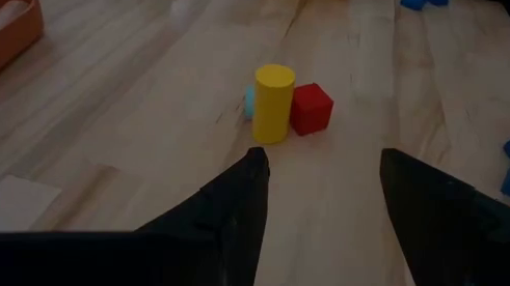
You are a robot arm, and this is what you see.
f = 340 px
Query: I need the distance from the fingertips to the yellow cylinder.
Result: Approximately 140 millimetres.
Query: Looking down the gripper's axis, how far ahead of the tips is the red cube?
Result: It's 155 millimetres.
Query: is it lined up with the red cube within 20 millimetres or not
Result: No.
